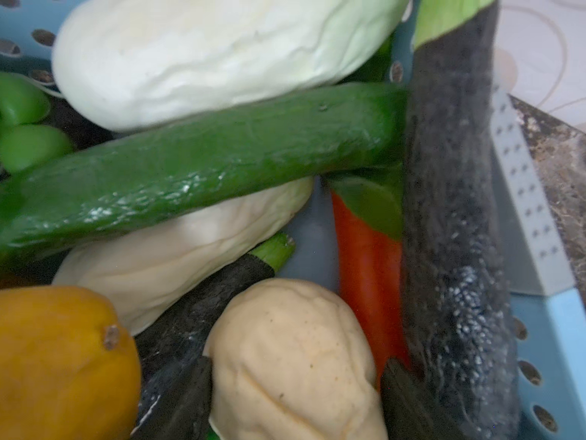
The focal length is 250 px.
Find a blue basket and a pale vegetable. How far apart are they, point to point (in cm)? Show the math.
Blue basket: at (558, 352), depth: about 7.7 cm
Pale vegetable: at (296, 401), depth: about 7.6 cm
Difference across the image: about 8.1 cm
Depth difference = 7.7 - 7.6 = 0.1 cm
Straight-line distance = sqrt(difference across the image^2 + depth difference^2) = sqrt(8.1^2 + 0.1^2) = 8.1 cm
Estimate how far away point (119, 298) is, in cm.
9.2
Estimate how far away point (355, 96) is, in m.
0.086
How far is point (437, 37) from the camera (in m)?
0.068
